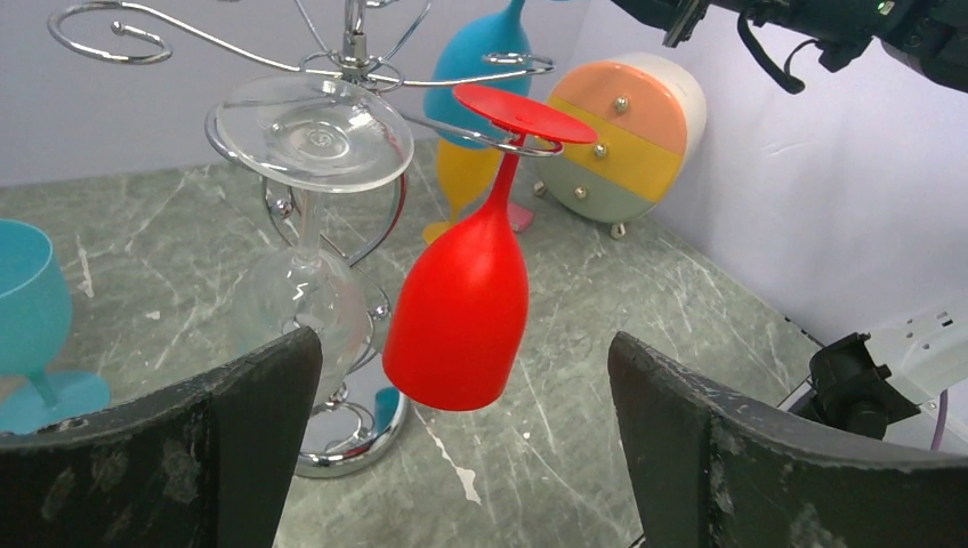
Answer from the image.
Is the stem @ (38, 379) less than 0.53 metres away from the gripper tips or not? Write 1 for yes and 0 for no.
1
